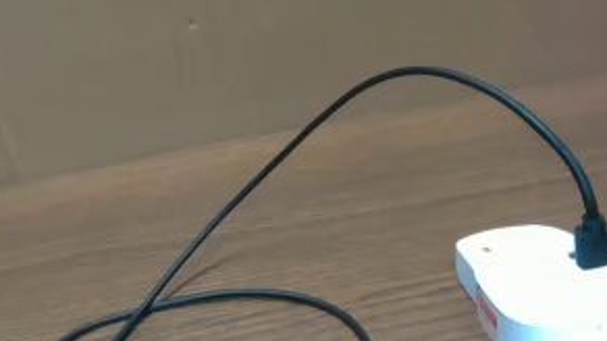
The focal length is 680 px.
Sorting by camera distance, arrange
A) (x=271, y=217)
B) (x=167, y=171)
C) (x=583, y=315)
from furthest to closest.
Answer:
(x=167, y=171) → (x=271, y=217) → (x=583, y=315)

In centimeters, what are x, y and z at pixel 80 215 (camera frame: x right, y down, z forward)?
(-18.5, 3.7, 53.8)

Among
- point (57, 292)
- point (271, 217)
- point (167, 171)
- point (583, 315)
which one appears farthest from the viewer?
point (167, 171)

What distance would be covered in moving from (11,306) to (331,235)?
22.4cm

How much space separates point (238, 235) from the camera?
48.4 cm

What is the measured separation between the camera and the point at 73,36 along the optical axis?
0.573 meters

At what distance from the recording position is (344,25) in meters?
0.612

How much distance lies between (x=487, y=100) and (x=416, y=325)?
0.307 meters

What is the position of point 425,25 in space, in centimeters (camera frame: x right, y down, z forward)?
(10.3, -12.7, 62.5)

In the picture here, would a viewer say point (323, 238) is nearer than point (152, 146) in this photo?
Yes

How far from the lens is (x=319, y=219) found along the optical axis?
49.2 centimetres

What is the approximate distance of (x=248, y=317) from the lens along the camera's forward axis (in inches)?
15.83

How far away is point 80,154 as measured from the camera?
2.024 ft

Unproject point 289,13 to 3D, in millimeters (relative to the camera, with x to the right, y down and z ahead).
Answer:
(-14, -137, 599)

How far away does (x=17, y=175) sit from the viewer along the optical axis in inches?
24.17

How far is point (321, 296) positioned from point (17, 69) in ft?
1.160

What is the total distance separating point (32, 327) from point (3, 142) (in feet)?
0.826

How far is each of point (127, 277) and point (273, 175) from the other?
6.29 inches

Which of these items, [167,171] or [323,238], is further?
[167,171]

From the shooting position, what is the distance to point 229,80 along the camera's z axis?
0.613 metres

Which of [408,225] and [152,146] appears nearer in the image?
[408,225]

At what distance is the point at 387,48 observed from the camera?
0.627 meters

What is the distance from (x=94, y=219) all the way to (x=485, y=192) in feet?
0.965
